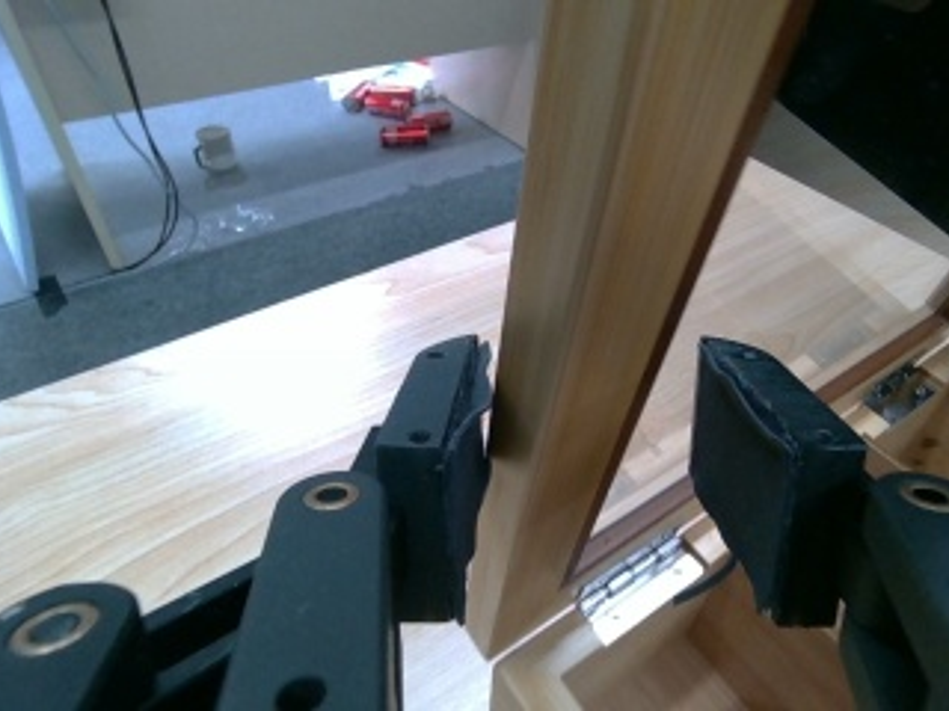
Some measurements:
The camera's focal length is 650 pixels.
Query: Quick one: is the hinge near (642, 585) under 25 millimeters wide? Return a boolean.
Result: true
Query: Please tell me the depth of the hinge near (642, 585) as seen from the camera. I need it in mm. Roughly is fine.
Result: 181 millimeters
